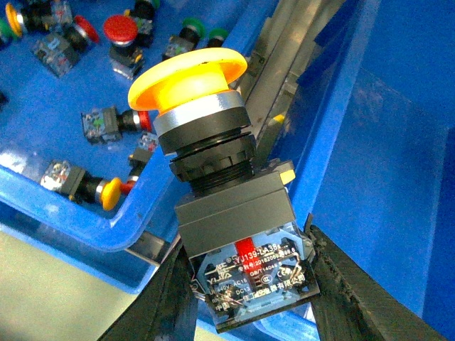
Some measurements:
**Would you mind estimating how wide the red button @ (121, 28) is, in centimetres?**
About 3.9 centimetres.

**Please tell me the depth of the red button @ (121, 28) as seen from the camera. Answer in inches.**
About 13.2 inches.

